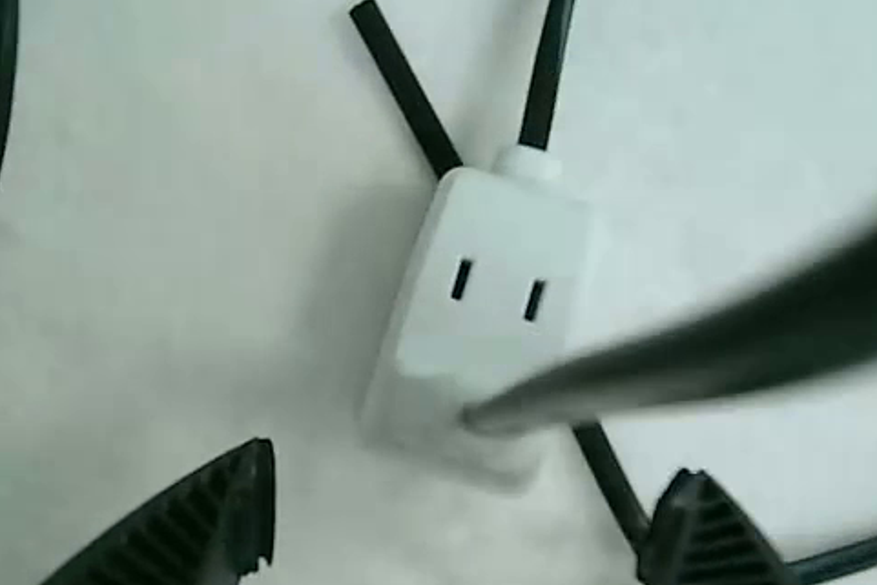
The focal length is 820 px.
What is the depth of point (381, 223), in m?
0.152
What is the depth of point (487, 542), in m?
0.151
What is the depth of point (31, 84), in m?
0.148
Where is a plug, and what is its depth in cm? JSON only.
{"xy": [482, 314], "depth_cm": 13.7}
